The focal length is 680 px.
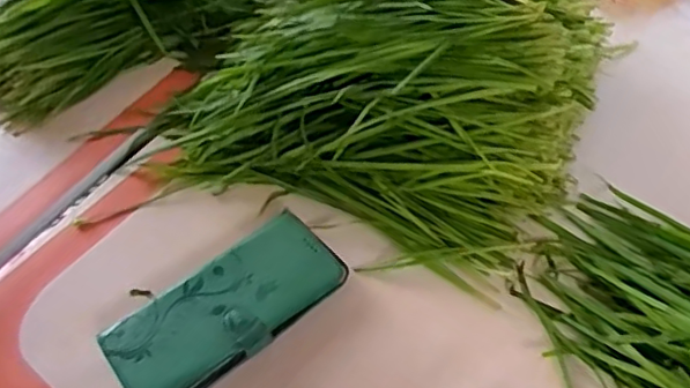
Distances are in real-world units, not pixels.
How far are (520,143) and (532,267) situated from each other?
3.35 inches

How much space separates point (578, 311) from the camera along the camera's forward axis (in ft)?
1.428

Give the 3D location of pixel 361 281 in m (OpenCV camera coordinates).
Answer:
(0.011, 0.061, 0.467)

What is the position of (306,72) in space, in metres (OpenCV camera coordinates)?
(-0.029, -0.092, 0.519)

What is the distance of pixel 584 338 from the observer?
424 millimetres

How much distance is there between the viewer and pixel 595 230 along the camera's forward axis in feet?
1.574

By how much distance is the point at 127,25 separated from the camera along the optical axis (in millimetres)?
629

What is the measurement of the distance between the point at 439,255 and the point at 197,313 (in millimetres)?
170

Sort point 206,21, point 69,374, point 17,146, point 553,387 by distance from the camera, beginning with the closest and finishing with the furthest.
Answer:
point 553,387
point 69,374
point 17,146
point 206,21

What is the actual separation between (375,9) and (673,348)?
309 millimetres

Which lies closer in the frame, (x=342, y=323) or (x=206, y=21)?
(x=342, y=323)

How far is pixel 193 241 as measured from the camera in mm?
509

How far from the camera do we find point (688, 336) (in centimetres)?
39.1

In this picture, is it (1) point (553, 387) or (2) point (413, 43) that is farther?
(2) point (413, 43)

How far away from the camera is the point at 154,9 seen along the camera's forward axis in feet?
2.158

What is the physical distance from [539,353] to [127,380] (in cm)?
26.1

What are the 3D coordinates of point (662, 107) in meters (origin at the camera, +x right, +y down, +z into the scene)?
(0.257, -0.069, 0.550)

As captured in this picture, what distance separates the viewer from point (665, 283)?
42.9 centimetres

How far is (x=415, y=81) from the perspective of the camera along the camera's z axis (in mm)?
466

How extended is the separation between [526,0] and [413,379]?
0.823ft

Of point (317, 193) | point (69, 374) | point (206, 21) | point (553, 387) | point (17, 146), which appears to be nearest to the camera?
point (553, 387)

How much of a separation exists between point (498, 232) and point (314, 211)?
13.7cm

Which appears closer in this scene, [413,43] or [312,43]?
[413,43]
